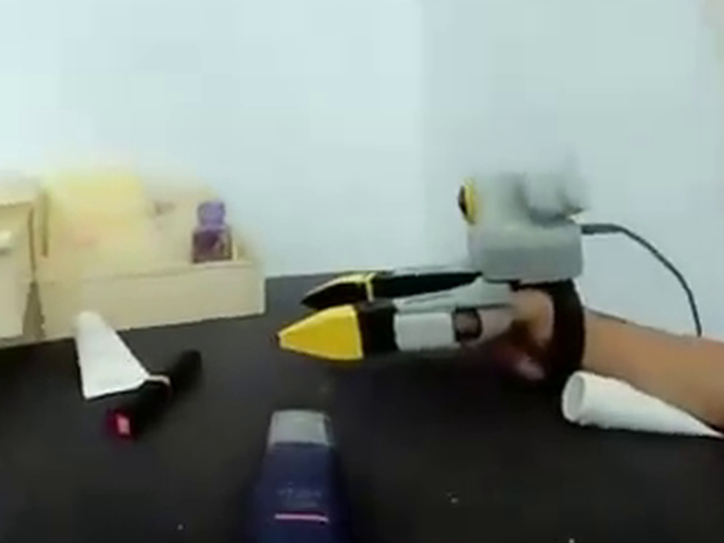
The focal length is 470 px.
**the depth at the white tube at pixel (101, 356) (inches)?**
It's roughly 10.8 inches from the lens.

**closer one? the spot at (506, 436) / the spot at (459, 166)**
Should be the spot at (506, 436).

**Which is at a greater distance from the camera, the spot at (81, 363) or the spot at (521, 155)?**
It's the spot at (521, 155).

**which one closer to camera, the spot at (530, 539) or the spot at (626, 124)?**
Looks like the spot at (530, 539).

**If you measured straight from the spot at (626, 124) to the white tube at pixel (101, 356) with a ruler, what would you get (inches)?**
Somewhere around 24.0 inches.

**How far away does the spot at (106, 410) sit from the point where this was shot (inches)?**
Its depth is about 8.9 inches.

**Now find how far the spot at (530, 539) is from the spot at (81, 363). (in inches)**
My estimate is 10.9 inches.

